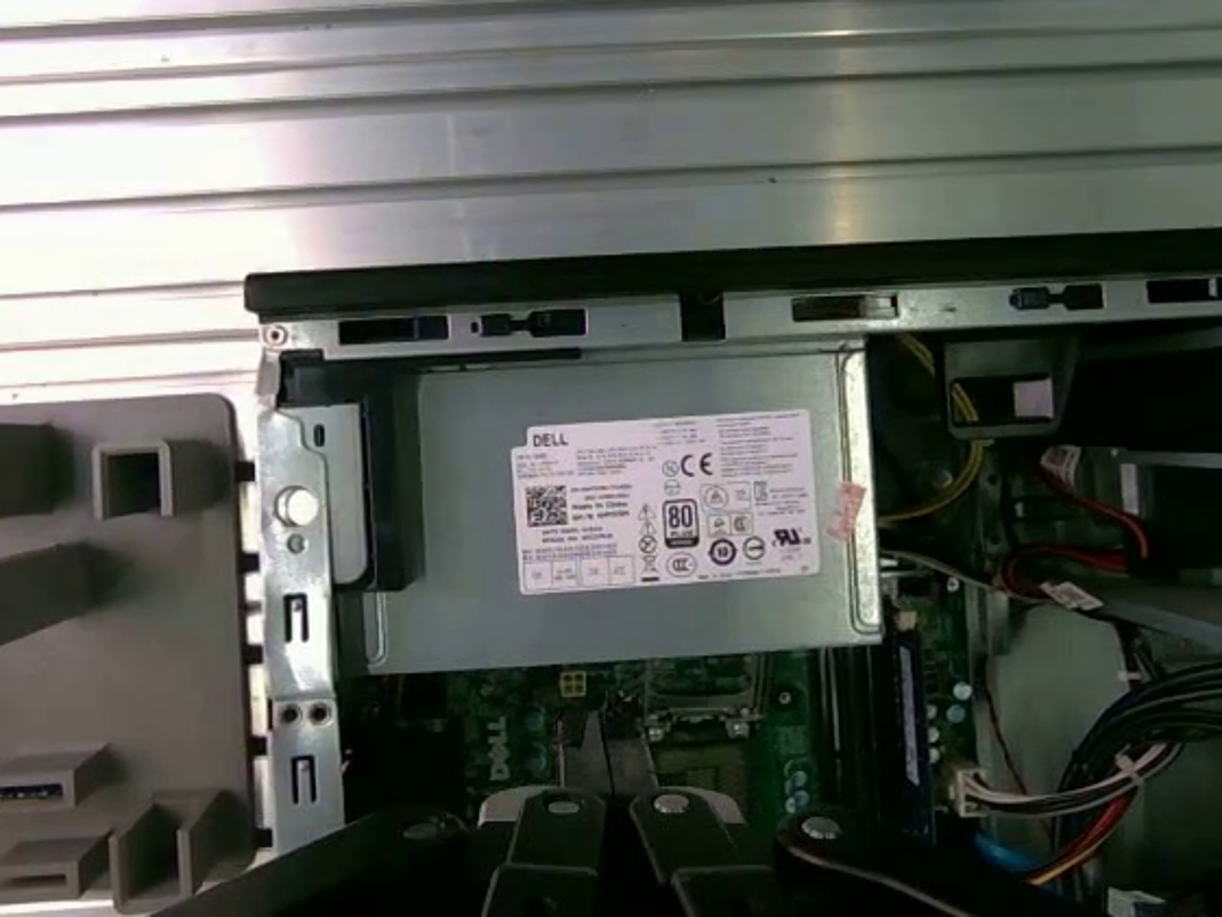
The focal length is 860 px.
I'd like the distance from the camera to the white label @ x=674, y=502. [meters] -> Roughly 0.221 m.
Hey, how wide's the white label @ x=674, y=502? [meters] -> Looks like 0.043 m.
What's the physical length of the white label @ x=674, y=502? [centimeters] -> around 7.7 cm
